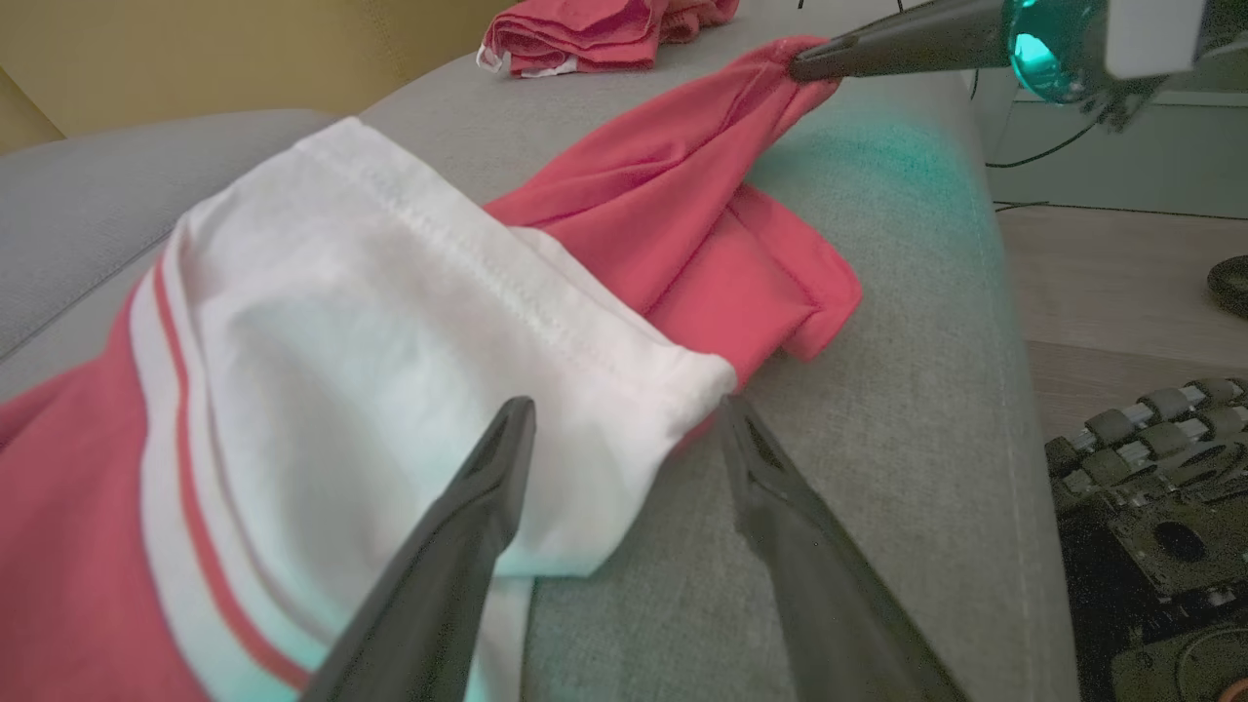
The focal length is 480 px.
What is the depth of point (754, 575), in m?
0.101
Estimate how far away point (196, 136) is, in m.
0.508
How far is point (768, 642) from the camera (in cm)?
9.3
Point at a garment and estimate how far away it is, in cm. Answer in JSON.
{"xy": [557, 37], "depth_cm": 30.1}
